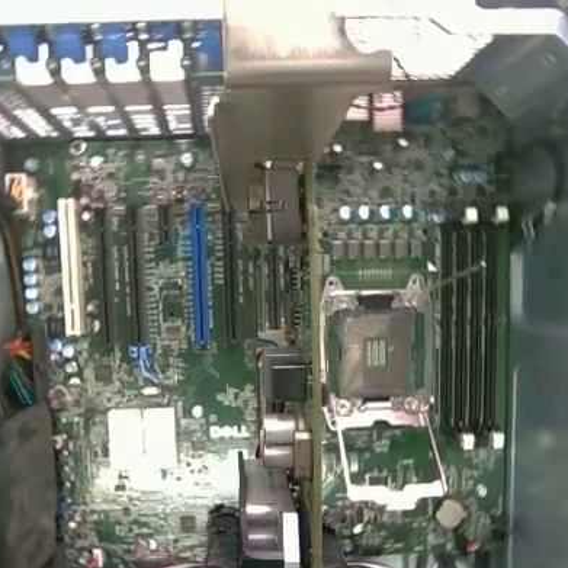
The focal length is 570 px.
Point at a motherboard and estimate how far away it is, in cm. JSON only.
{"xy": [153, 298], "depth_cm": 37.5}
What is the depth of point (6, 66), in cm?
25.5
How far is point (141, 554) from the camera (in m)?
0.393
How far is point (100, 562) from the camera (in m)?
0.393
